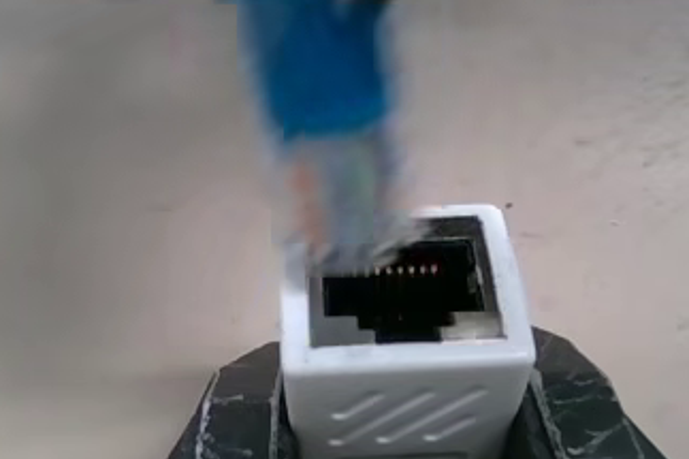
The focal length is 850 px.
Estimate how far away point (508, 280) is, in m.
0.075
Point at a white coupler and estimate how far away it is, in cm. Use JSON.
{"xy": [406, 372], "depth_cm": 7.0}
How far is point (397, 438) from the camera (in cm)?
7.6
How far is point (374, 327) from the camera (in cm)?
7.7
